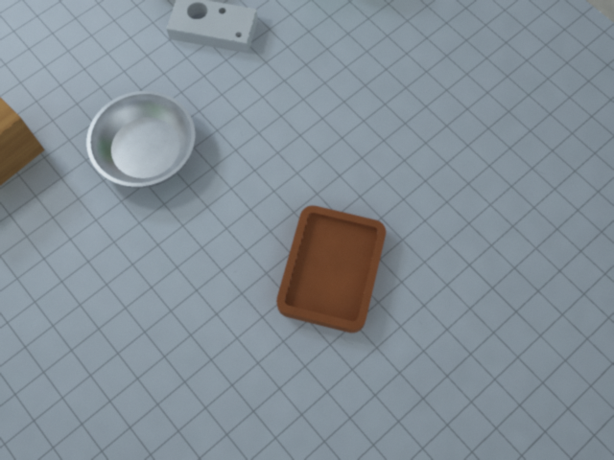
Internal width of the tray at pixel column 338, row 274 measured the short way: 0.076 m
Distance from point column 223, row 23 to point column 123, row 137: 0.180 m
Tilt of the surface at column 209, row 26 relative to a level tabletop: 0 deg
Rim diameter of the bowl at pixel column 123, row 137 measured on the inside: 0.110 m
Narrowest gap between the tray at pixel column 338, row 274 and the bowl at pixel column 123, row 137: 0.135 m
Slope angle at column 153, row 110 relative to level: 39 deg
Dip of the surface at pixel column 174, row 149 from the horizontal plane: 1 deg
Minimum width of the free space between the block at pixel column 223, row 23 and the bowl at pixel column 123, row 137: 0.091 m
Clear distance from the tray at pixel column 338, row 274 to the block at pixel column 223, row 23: 0.216 m
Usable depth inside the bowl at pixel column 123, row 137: 0.023 m
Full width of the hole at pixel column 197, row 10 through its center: 0.025 m
